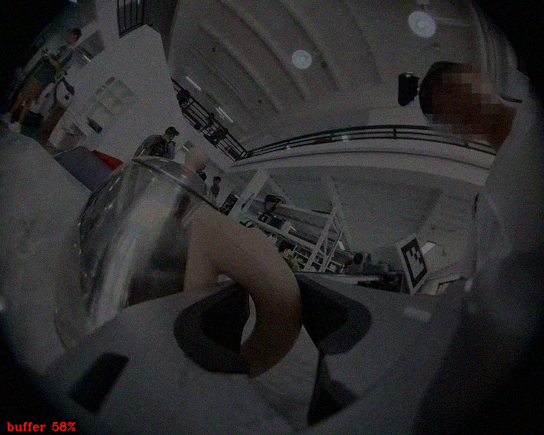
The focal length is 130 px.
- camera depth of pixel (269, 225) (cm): 207
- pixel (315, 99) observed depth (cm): 372
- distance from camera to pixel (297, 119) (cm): 395
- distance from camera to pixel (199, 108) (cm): 359
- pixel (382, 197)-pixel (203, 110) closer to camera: pixel (382, 197)
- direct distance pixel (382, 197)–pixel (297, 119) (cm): 386
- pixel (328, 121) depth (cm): 343
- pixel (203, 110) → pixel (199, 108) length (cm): 19
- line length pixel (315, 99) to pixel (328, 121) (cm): 136
